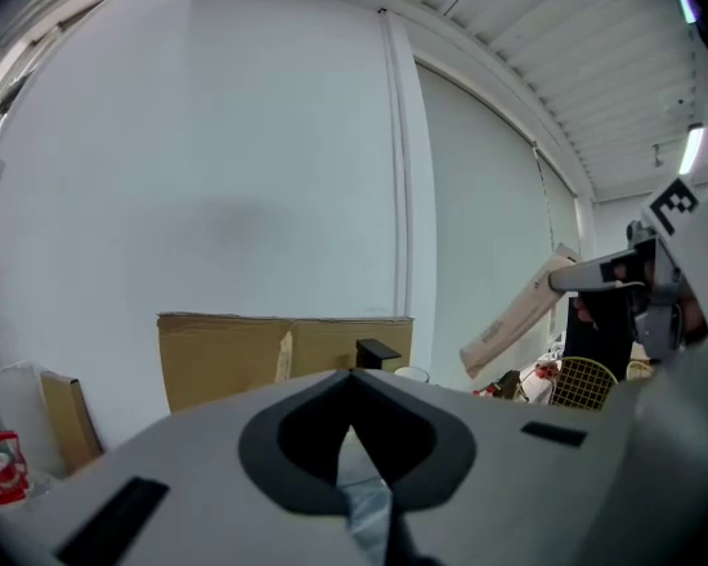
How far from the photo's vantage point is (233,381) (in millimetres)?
362

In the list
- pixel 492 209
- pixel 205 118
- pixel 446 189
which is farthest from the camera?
pixel 492 209

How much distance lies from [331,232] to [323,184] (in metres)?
0.127

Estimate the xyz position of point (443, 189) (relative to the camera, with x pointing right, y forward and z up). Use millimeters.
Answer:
(417, 802, 430)

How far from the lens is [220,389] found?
1.156 ft

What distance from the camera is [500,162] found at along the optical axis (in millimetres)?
1020

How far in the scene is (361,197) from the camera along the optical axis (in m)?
0.491

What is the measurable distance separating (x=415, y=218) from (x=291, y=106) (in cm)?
48.2

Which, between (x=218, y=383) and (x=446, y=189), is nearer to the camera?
(x=218, y=383)

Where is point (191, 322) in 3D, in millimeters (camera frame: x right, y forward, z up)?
(-348, 338, -87)

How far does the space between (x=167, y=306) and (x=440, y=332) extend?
91.7 centimetres

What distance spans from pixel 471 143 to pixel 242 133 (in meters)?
1.226

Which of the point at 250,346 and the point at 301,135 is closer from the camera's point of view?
the point at 250,346

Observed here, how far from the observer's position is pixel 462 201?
0.847 metres

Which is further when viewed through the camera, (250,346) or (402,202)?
(402,202)

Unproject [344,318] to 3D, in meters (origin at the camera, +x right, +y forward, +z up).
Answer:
(-0.023, 0.468, -0.087)

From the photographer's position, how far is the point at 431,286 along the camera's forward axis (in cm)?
53.8

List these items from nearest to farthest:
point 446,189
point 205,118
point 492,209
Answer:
1. point 205,118
2. point 446,189
3. point 492,209

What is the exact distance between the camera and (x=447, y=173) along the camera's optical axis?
0.819 metres

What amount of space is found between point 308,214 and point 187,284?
326 mm

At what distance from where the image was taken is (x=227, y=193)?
1.227ft

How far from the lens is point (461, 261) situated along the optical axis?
0.829 m

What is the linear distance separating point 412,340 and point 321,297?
0.276m
